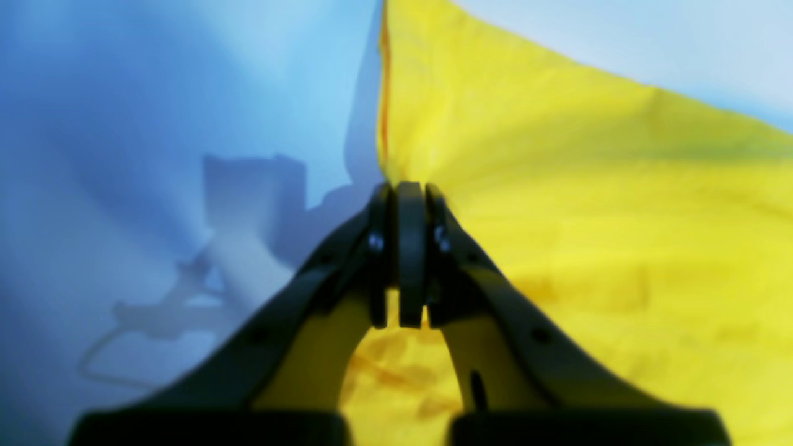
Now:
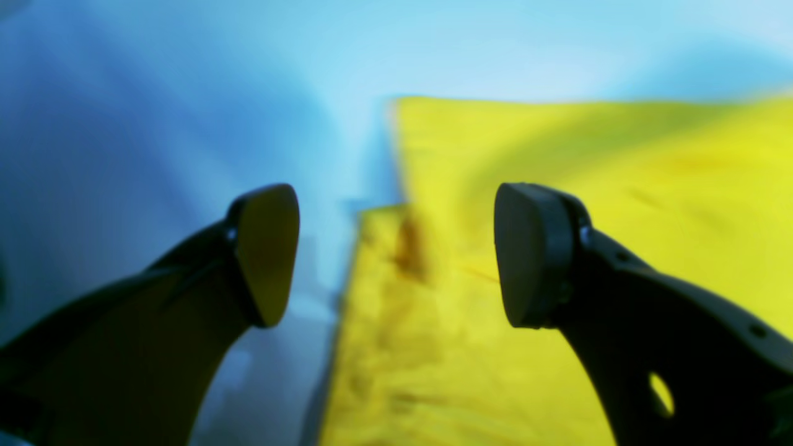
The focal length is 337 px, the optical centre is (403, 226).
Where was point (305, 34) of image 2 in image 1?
[216, 93]
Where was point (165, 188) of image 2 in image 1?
[40, 292]
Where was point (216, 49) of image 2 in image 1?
[87, 106]
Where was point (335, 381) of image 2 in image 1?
out of view
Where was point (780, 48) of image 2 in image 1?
out of view
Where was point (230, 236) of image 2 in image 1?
on the gripper
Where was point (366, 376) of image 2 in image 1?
out of view
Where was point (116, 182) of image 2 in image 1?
out of view
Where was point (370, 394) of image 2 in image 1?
out of view
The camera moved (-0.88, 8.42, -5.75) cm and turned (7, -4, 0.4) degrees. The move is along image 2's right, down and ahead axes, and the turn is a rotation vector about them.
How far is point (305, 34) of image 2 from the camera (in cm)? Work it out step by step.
Match in image 1: (216, 93)
Lens distortion: small
With the camera's turn undone = (216, 93) rotated by (-7, 4, -0.4) degrees = (251, 143)
Shift in y = 143 - 34 = 109 px
Pixels from centre = 143 - 226 = -83 px
Depth = (focal length · move down - pixels from centre · move ahead) / shift = (337 · 8.42 - (-83) · (-5.75)) / 109 = (2837.54 - 477.25) / 109 = 2360.29 / 109 = 21.7 cm
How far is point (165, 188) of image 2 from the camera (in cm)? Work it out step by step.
Match in image 1: (40, 292)
Lens distortion: too large to triangulate
Estimated depth ≈ 23.7 cm
